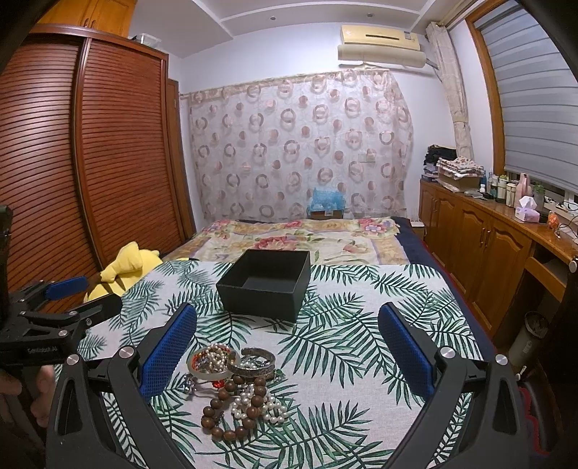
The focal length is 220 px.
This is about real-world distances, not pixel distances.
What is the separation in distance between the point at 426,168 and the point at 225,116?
2.121 meters

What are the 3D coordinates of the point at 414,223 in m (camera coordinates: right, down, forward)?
(1.308, -0.202, 2.021)

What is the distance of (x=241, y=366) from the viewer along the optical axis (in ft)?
0.817

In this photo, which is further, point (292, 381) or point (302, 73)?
point (302, 73)

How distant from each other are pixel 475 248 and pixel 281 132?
195.7 cm

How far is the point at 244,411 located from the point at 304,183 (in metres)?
2.154

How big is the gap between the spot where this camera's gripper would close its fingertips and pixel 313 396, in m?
0.160

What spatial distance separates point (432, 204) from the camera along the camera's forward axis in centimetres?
173.6

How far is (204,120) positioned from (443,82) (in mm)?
2536

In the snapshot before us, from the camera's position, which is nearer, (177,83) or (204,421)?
(204,421)

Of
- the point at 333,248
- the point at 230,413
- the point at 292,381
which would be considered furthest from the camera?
the point at 333,248

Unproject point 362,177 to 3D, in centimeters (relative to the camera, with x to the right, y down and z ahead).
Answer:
(74.0, -65.2, 204.2)

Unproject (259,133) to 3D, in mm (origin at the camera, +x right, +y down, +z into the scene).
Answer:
(-286, -1105, 2037)

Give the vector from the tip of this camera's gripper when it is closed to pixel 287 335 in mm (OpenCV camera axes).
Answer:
(-1, 96, 174)

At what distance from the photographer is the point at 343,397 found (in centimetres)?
20.1

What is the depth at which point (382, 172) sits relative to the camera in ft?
6.468

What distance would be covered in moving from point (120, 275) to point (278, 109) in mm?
1991

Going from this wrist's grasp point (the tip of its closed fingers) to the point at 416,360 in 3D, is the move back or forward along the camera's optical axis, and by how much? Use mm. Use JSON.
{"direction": "back", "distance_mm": 64}

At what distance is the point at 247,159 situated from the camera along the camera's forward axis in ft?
7.062

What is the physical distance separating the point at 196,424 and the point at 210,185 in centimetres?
243.1

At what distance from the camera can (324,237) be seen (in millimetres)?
1349

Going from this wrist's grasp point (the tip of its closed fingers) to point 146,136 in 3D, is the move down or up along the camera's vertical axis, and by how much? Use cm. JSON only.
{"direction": "up", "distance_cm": 69.0}

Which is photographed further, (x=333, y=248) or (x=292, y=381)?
(x=333, y=248)

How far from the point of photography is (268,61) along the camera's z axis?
172.6 centimetres

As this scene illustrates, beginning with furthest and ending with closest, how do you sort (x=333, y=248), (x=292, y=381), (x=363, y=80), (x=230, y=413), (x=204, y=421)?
(x=363, y=80) > (x=333, y=248) > (x=292, y=381) > (x=230, y=413) > (x=204, y=421)

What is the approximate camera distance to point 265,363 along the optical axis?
257 mm

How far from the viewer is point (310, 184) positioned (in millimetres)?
2179
